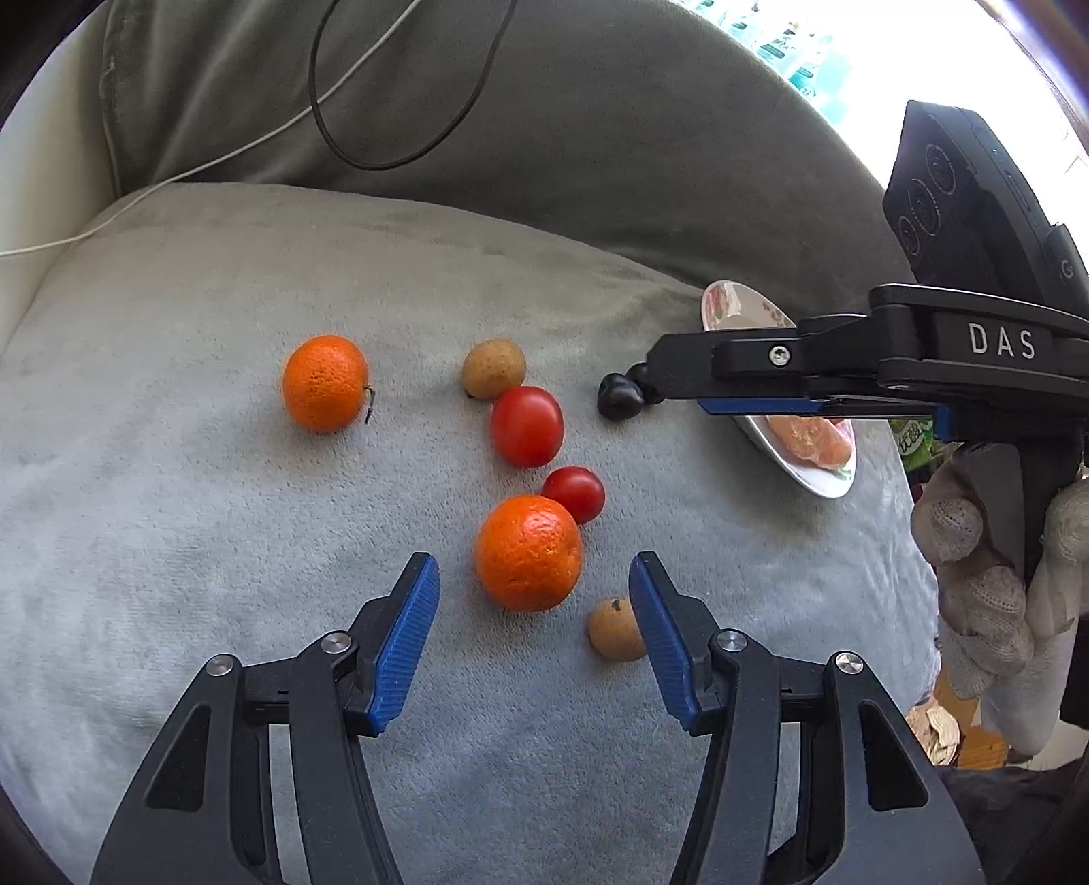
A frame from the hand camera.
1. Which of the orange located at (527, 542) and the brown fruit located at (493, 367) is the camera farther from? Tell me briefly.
That would be the brown fruit.
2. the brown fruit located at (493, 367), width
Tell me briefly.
Roughly 1.1 inches.
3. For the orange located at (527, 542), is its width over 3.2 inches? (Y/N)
N
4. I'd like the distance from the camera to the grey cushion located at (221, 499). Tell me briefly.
About 4.8 inches from the camera.
